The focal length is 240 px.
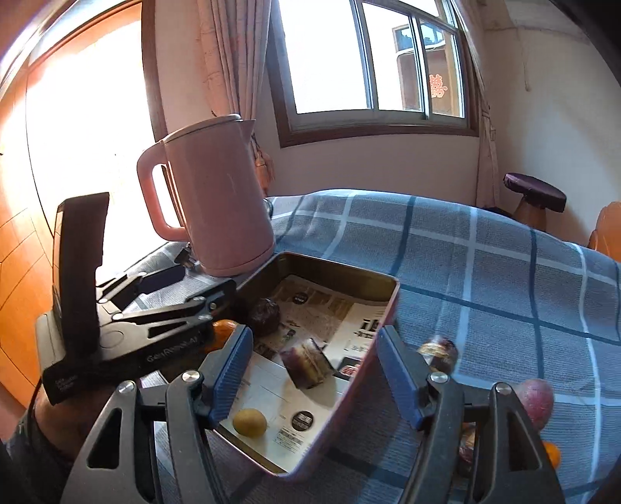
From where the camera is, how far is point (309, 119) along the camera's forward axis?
3.463 ft

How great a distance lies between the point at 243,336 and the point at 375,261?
261 mm

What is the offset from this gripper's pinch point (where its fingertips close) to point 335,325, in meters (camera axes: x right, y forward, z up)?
(0.022, 0.115, -0.025)

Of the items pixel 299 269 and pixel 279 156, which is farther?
pixel 279 156

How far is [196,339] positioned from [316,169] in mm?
1146

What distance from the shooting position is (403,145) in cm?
128.2

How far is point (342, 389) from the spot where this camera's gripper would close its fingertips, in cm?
8.9

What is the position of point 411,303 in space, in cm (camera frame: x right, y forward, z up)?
(11.4, 25.8, -4.3)

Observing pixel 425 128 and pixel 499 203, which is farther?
pixel 499 203

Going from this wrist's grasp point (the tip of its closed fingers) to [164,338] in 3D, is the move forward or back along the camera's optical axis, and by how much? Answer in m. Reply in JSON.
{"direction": "back", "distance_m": 0.020}

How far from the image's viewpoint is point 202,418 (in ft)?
0.20

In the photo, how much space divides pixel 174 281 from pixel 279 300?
0.418ft

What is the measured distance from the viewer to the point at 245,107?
30.07 inches

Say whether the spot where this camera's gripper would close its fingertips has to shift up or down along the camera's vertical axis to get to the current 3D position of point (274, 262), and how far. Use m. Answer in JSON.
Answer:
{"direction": "up", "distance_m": 0.042}

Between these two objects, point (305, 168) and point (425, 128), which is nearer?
point (305, 168)

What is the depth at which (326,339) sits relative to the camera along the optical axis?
0.759 ft

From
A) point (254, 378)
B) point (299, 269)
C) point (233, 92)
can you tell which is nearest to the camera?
point (254, 378)

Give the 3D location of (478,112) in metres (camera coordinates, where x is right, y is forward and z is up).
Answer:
(1.476, 1.401, 1.381)

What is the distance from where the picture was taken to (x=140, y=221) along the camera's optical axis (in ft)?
3.31

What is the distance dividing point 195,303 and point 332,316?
0.493 ft

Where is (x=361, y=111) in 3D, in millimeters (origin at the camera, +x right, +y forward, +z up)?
(278, 1142, 894)

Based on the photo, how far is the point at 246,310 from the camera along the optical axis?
0.25 meters

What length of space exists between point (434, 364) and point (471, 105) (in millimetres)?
2349

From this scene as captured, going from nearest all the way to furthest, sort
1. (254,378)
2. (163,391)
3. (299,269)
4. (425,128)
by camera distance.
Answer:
(163,391) → (254,378) → (299,269) → (425,128)

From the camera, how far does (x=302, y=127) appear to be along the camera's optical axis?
104.6 centimetres

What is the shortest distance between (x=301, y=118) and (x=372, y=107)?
1.540 feet

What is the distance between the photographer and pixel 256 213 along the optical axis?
344 mm
